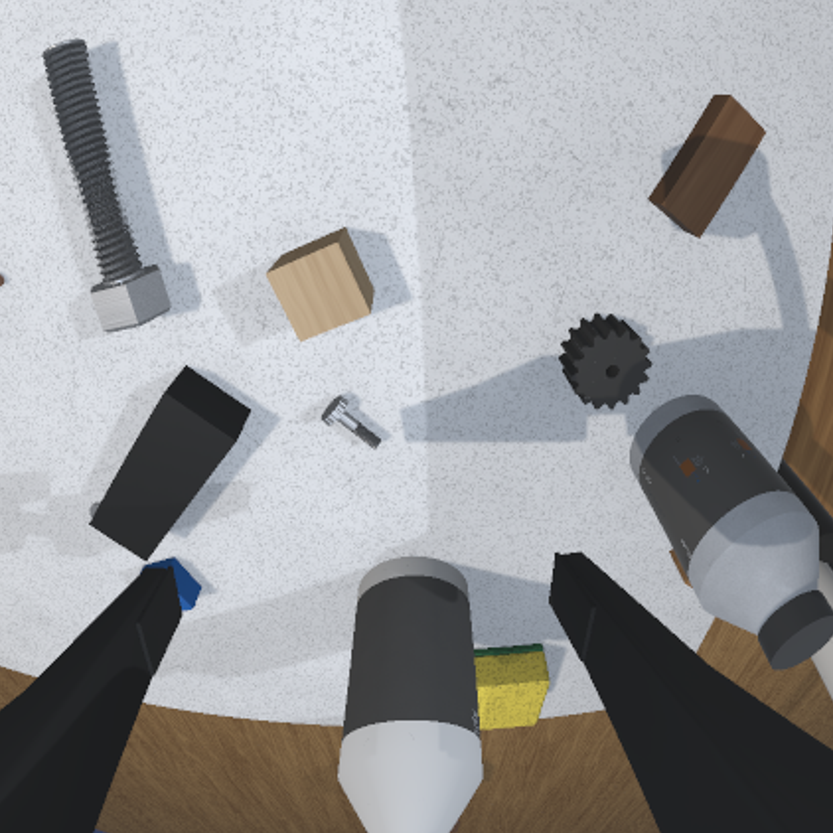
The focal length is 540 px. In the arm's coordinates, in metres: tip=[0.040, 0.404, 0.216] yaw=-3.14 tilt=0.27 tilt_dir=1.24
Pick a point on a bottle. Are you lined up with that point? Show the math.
Bottle: pixel (411, 717)
Going straight down, the gripper lands at: (382, 388)
Error right in the image ≈ 0.016 m
Error up in the image ≈ -0.106 m
Image right, in the arm's axes = (cos(yaw), sin(yaw)) = (cos(-3.14), sin(-3.14)) = (-1.000, -0.002)
Image up, in the arm's axes = (-sin(yaw), cos(yaw)) = (0.002, -1.000)
Move = error right × image right + error up × image up = 0.016 × (-1.000, -0.002) + (-0.106) × (0.002, -1.000) = (-0.016, 0.106) m
New position = tip + move = (0.040, 0.404) + (-0.016, 0.106) = (0.024, 0.510) m
Distance to move = √((-0.016)² + 0.106²) = 0.107 m
Lined up (within 0.02 m)? 0.107 ≥ 0.02, so no
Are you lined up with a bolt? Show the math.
Bolt: pixel (350, 421)
Going straight down, the gripper lands at: (382, 388)
Error right in the image ≈ -0.014 m
Error up in the image ≈ -0.012 m
Image right, in the arm's axes = (cos(yaw), sin(yaw)) = (cos(-3.14), sin(-3.14)) = (-1.000, -0.002)
Image up, in the arm's axes = (-sin(yaw), cos(yaw)) = (0.002, -1.000)
Move = error right × image right + error up × image up = -0.014 × (-1.000, -0.002) + (-0.012) × (0.002, -1.000) = (0.014, 0.012) m
New position = tip + move = (0.040, 0.404) + (0.014, 0.012) = (0.054, 0.416) m
Distance to move = √(0.014² + 0.012²) = 0.018 m
Lined up (within 0.02 m)? 0.018 < 0.02, so yes
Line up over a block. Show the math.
Block: pixel (322, 285)
Going straight down, the gripper lands at: (382, 388)
Error right in the image ≈ -0.020 m
Error up in the image ≈ 0.058 m
Image right, in the arm's axes = (cos(yaw), sin(yaw)) = (cos(-3.14), sin(-3.14)) = (-1.000, -0.002)
Image up, in the arm's axes = (-sin(yaw), cos(yaw)) = (0.002, -1.000)
Move = error right × image right + error up × image up = -0.020 × (-1.000, -0.002) + 0.058 × (0.002, -1.000) = (0.020, -0.058) m
New position = tip + move = (0.040, 0.404) + (0.020, -0.058) = (0.060, 0.346) m
Distance to move = √(0.020² + (-0.058)²) = 0.061 m
Lined up before the move (within 0.02 m)? 0.061 ≥ 0.02, so no
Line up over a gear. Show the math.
Gear: pixel (601, 352)
Going straight down, the gripper lands at: (382, 388)
Error right in the image ≈ 0.092 m
Error up in the image ≈ 0.028 m
Image right, in the arm's axes = (cos(yaw), sin(yaw)) = (cos(-3.14), sin(-3.14)) = (-1.000, -0.002)
Image up, in the arm's axes = (-sin(yaw), cos(yaw)) = (0.002, -1.000)
Move = error right × image right + error up × image up = 0.092 × (-1.000, -0.002) + 0.028 × (0.002, -1.000) = (-0.092, -0.028) m
New position = tip + move = (0.040, 0.404) + (-0.092, -0.028) = (-0.052, 0.376) m
Distance to move = √((-0.092)² + (-0.028)²) = 0.096 m
Lined up before the move (within 0.02 m)? 0.096 ≥ 0.02, so no
